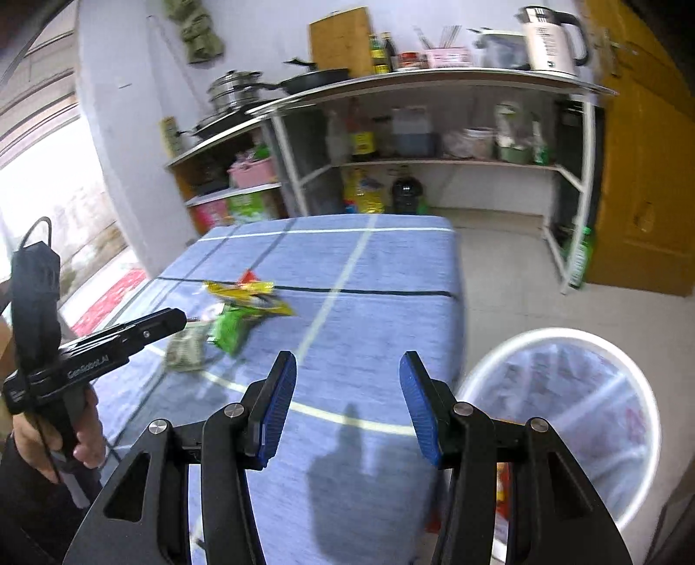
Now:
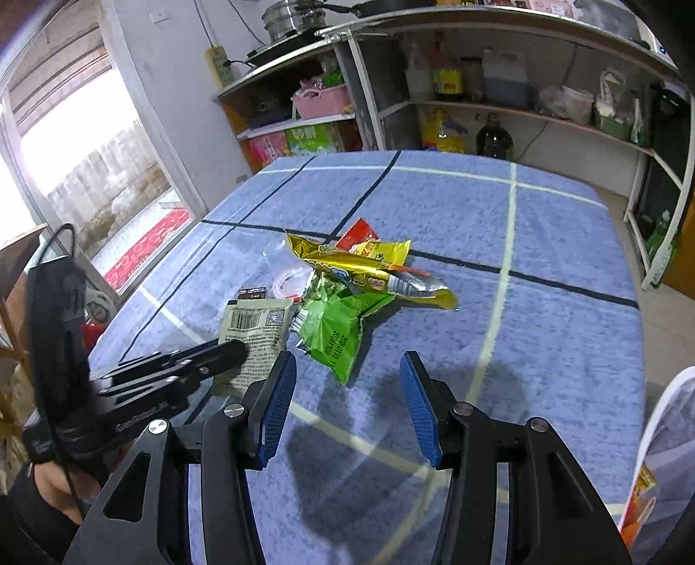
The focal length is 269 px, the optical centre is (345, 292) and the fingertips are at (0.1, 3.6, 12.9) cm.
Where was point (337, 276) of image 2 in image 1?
[233, 303]
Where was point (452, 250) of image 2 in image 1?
[304, 283]
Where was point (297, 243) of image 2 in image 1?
[210, 286]
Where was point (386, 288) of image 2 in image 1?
[253, 305]
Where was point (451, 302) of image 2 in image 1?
[289, 311]
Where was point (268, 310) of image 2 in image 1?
[196, 327]
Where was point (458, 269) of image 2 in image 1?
[306, 293]
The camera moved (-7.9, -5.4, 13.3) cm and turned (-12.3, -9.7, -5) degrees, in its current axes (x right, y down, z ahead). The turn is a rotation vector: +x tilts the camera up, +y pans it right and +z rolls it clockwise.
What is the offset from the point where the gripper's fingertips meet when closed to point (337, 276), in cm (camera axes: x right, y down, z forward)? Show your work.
Match in image 1: (233, 303)
Lens distortion: too large to triangulate
Depth by eye ≈ 18.4 cm
Right of the camera = (x − centre x) × depth ÷ focal length = (337 − 345) × 18.4 ÷ 269 = -0.5 cm
Down from the camera = (y − centre y) × depth ÷ focal length = (276 − 292) × 18.4 ÷ 269 = -1.1 cm
From the fingertips = (right, down, depth) − fingertips = (-0.5, -1.1, 18.4) − (0.1, 3.6, 12.9) = (-0.6, -4.7, 5.5) cm
If I closed now, would that point be between the fingertips? no
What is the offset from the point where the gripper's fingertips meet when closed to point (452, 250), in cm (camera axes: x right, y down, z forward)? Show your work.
Match in image 1: (304, 283)
Lens distortion: too large to triangulate
Depth by eye ≈ 21.3 cm
Right of the camera ≈ 9.1 cm
Down from the camera ≈ -3.5 cm
From the fingertips = (right, down, depth) − fingertips = (9.1, -3.5, 21.3) − (0.1, 3.6, 12.9) = (9.0, -7.1, 8.4) cm
If I closed now, would that point be between the fingertips? no
